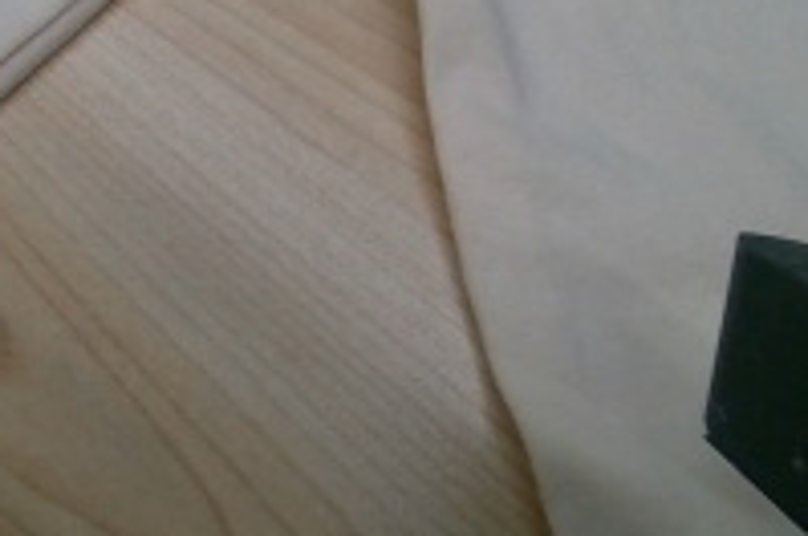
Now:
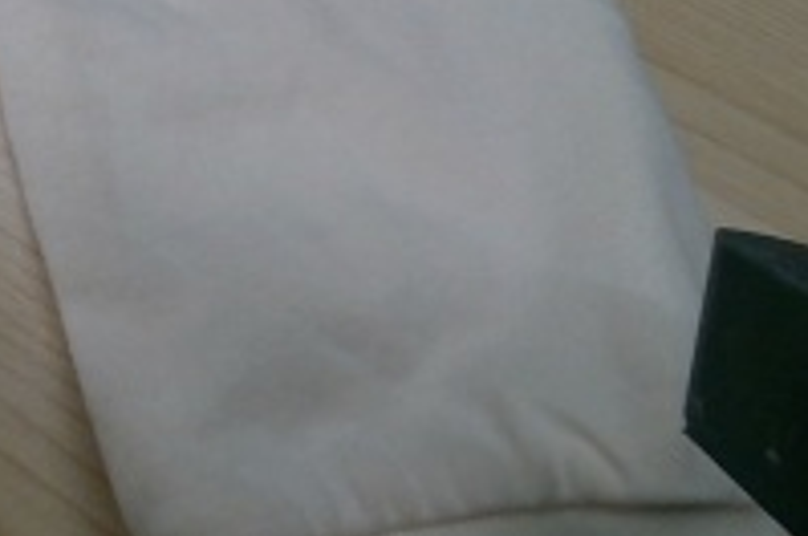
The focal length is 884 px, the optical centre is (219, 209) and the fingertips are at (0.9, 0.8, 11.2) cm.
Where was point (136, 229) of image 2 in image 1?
[611, 414]
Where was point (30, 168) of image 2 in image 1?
[495, 330]
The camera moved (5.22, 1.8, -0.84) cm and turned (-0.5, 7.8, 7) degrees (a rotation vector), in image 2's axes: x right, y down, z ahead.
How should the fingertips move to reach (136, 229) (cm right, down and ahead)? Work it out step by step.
In image 1: (611, 414)
Lens distortion: small
Corrected for the turn = (611, 414) rotated by (0.5, -7.8, -7) degrees = (494, 356)
Parallax in x = 494 − 136 = 358 px
Pixels from centre = 494 − 219 = 275 px
Depth = (focal length × move right − pixels from centre × move ahead) / parallax = (884 × 5.22 − 275 × (-0.84)) / 358 = (4614.48 − (-231)) / 358 = 4845.48 / 358 = 13.5 cm
Right of the camera = (x − centre x) × depth / focal length = (136 − 219) × 13.5 / 884 = -1.3 cm
Down from the camera = (y − centre y) × depth / focal length = (229 − 209) × 13.5 / 884 = 0.3 cm
From the fingertips = (right, down, depth) − fingertips = (-1.3, 0.3, 13.5) − (0.9, 0.8, 11.2) = (-2.2, -0.5, 2.3) cm
If I closed now, would that point be between the fingertips? no
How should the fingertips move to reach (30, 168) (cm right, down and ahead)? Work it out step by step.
In image 1: (495, 330)
Lens distortion: small
Corrected for the turn = (495, 330) rotated by (0.5, -7.8, -7) degrees = (379, 292)
Parallax in x = 379 − 30 = 349 px
Pixels from centre = 379 − 219 = 160 px
Depth = (focal length × move right − pixels from centre × move ahead) / parallax = (884 × 5.22 − 160 × (-0.84)) / 349 = (4614.48 − (-134.4)) / 349 = 4748.88 / 349 = 13.6 cm
Right of the camera = (x − centre x) × depth / focal length = (30 − 219) × 13.6 / 884 = -2.9 cm
Down from the camera = (y − centre y) × depth / focal length = (168 − 209) × 13.6 / 884 = -0.6 cm
From the fingertips = (right, down, depth) − fingertips = (-2.9, -0.6, 13.6) − (0.9, 0.8, 11.2) = (-3.8, -1.4, 2.4) cm
If I closed now, would that point be between the fingertips? no
